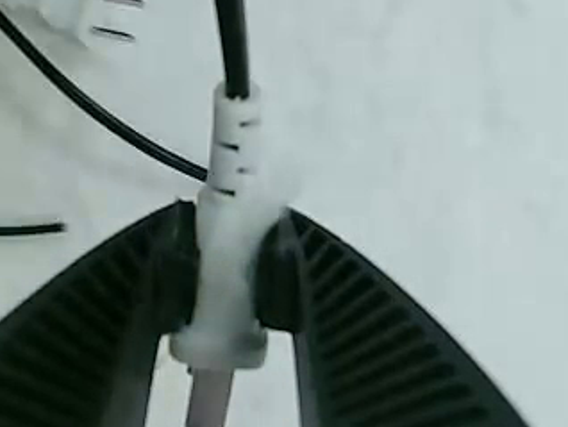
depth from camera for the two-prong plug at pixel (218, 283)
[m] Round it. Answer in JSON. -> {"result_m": 0.13}
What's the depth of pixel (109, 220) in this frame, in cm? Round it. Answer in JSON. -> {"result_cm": 27}
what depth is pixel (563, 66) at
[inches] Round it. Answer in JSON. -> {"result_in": 11}
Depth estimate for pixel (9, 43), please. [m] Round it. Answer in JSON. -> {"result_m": 0.27}
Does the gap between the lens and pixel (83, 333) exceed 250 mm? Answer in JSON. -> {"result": false}
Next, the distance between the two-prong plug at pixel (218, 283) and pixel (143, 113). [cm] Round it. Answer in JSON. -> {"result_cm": 15}
